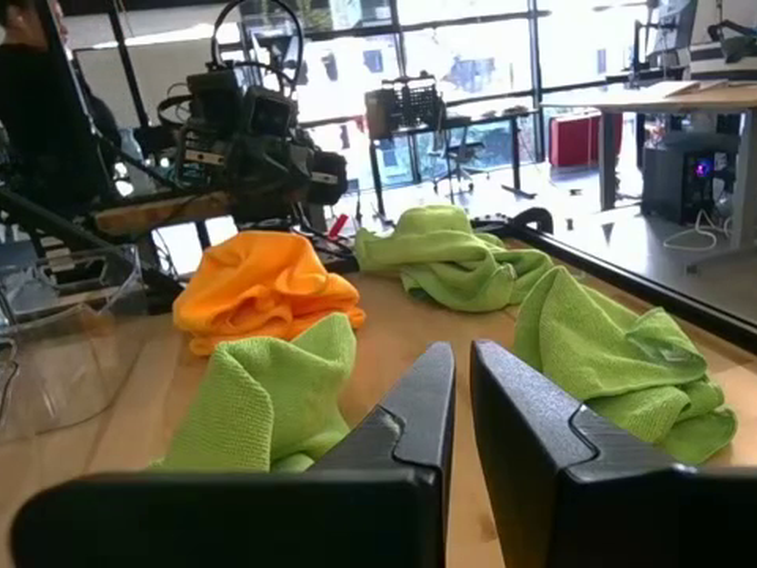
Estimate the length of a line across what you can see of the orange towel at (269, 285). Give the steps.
Real size ≈ 16.8 cm
Opposite edges: (176, 302), (331, 274)
Apparent size = √((331 − 176)² + (302 − 274)²) = 158 px
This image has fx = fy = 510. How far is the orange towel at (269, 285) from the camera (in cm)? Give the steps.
Distance from the camera = focal length × real size / apparent size = 510 × 16.8 / 158 = 54.2 cm
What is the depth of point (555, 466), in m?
0.061
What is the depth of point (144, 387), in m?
0.505
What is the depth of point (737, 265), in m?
2.744
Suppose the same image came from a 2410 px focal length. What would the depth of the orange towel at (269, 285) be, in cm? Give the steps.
Distance from the camera = focal length × real size / apparent size = 2410 × 16.8 / 158 = 256.3 cm
